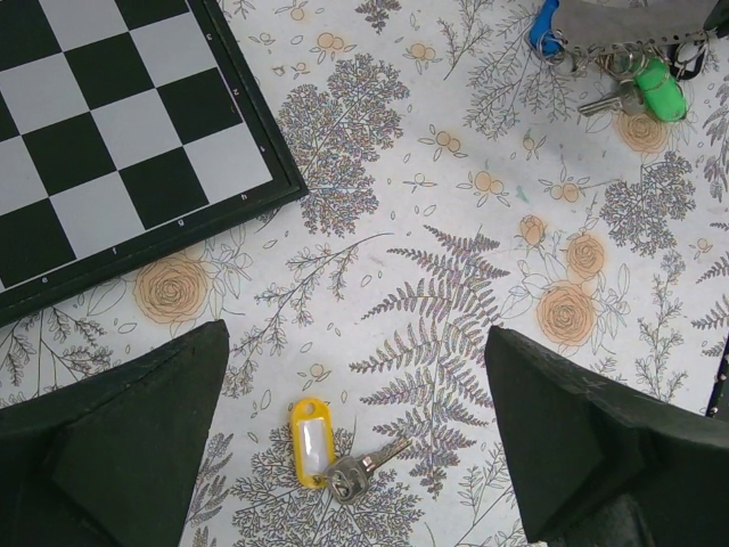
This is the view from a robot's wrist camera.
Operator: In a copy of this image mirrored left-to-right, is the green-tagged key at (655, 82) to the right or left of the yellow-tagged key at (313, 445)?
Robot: Left.
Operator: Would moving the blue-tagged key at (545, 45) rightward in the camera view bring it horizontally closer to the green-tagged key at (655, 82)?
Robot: Yes.
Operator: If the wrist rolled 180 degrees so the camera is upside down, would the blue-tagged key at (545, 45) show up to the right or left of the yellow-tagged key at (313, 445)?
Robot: Left.
